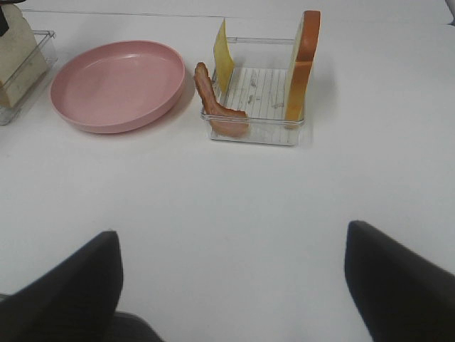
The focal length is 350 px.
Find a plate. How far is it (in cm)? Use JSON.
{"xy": [119, 85], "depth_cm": 57.1}
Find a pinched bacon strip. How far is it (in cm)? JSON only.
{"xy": [234, 130], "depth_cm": 46.6}
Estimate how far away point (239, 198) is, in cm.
42.6
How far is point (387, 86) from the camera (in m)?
0.545
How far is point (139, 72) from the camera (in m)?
0.592
